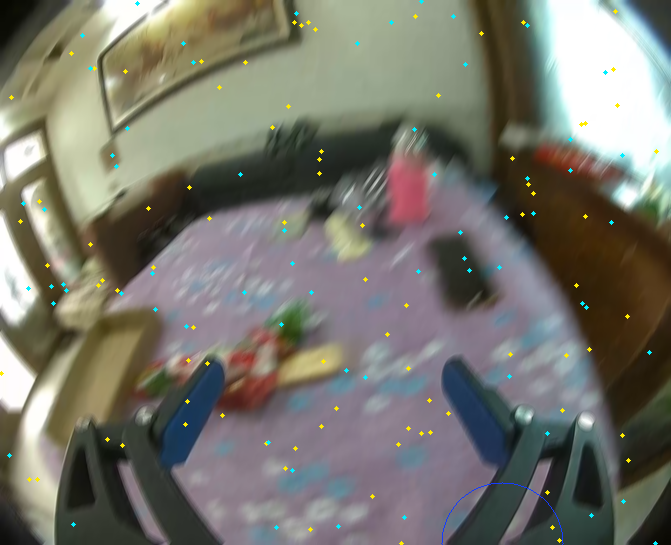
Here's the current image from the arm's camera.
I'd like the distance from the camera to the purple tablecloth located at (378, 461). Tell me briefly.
The purple tablecloth located at (378, 461) sits about 179 mm away.
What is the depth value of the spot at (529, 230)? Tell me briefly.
Estimated at 933 mm.
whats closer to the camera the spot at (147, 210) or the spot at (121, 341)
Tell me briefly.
Closer: the spot at (121, 341)
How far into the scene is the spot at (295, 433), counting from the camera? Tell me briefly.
Somewhere near 214 mm.
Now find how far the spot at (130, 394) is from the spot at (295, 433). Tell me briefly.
Approximately 256 mm.
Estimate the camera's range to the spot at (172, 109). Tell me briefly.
Approximately 1350 mm.
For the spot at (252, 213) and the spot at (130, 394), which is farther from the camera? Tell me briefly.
The farther one is the spot at (252, 213).
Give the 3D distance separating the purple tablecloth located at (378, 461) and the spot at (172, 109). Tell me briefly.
roughly 2293 mm
